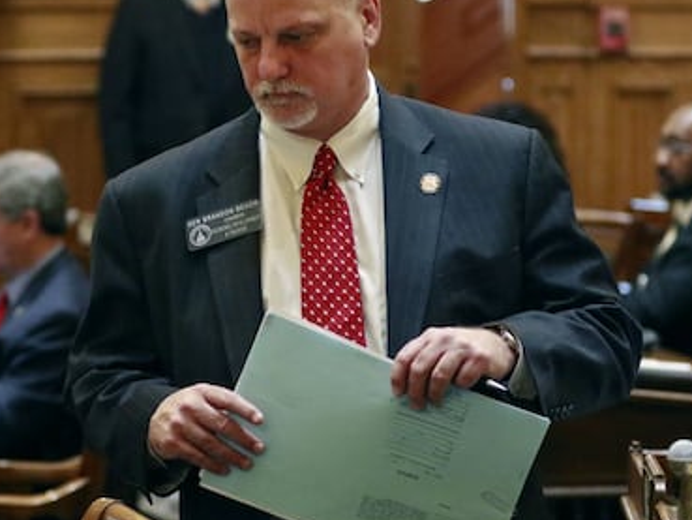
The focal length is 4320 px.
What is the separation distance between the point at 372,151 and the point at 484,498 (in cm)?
57

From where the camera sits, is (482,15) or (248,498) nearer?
(248,498)

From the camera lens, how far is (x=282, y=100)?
530 cm

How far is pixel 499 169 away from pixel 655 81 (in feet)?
39.1

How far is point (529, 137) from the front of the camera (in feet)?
18.5

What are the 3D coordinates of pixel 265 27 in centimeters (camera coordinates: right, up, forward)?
(-10, 28, 525)

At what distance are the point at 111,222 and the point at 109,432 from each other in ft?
1.13

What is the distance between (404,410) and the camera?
520 cm

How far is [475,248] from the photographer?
17.9 feet

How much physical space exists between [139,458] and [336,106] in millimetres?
509

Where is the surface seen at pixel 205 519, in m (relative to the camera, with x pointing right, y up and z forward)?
(-0.18, -0.33, 5.50)

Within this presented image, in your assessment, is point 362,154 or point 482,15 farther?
point 482,15

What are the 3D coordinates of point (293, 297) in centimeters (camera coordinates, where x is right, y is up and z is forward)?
(-7, -5, 549)

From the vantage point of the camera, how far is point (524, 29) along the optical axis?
57.0 ft

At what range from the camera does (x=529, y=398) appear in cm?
524

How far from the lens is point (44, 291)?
10.4m

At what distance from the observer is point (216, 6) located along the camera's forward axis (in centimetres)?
1638

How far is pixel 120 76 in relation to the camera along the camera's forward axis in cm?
1637

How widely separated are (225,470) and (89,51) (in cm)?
1184

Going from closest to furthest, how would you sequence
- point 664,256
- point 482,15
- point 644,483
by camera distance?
1. point 644,483
2. point 664,256
3. point 482,15

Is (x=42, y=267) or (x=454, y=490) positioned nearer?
(x=454, y=490)

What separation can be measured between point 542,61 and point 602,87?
0.26m

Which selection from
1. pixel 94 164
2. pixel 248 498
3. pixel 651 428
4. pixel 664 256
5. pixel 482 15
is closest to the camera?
pixel 248 498
